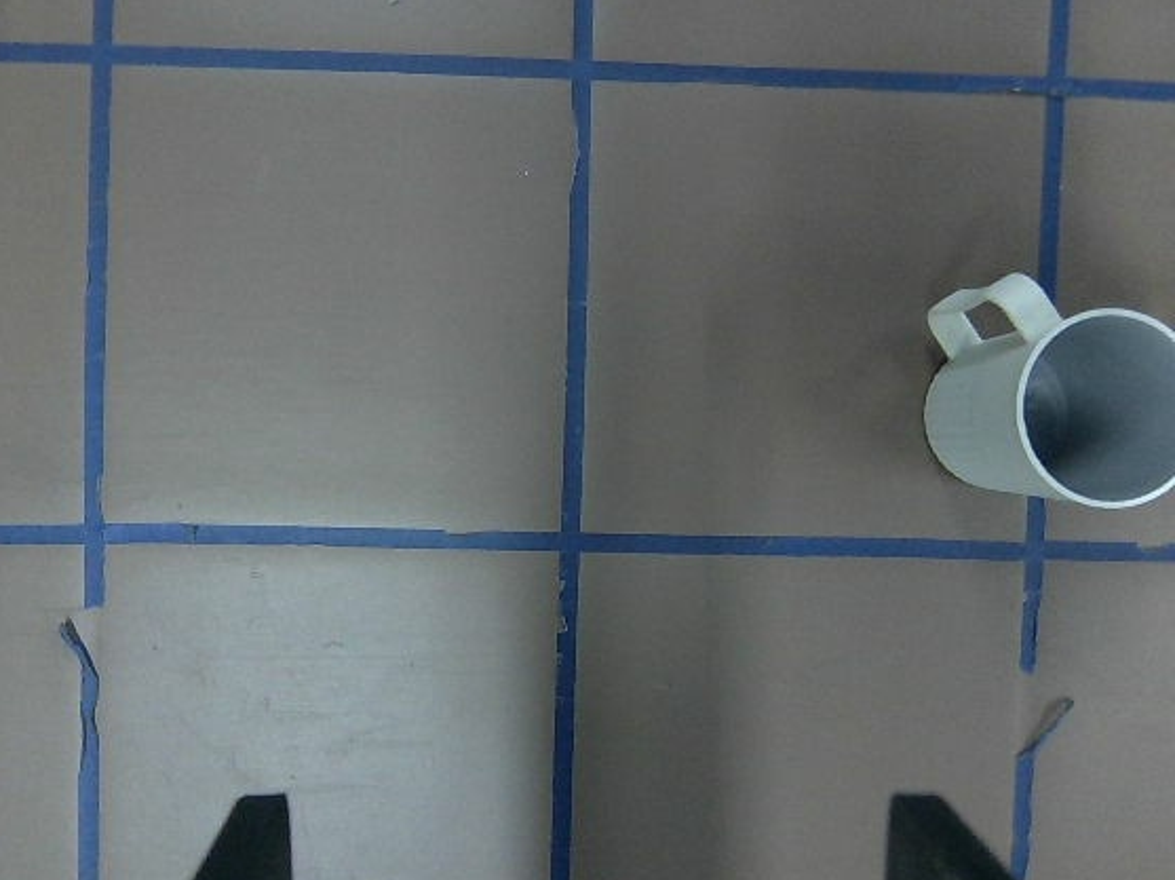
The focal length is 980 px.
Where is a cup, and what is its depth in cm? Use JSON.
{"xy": [1055, 410], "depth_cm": 50.1}
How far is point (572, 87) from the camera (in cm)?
49.4
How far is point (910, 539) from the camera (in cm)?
50.3
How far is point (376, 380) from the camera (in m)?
0.495
